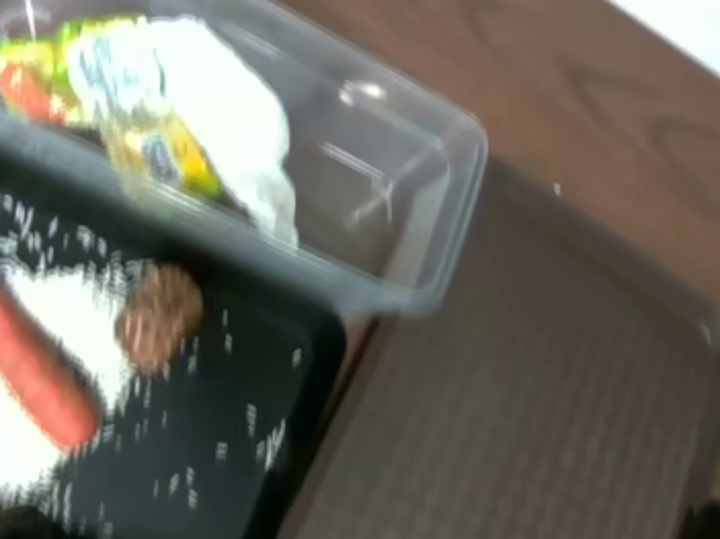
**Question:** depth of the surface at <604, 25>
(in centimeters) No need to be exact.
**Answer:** 62 centimeters.

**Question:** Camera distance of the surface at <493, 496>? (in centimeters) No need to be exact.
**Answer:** 46 centimeters.

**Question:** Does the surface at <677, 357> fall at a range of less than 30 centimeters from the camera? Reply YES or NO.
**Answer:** NO.

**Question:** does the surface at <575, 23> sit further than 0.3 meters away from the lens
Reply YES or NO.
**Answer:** YES.

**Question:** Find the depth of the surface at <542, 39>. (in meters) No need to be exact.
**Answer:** 0.59 meters.

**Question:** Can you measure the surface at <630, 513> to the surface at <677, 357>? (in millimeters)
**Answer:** 137 millimeters.

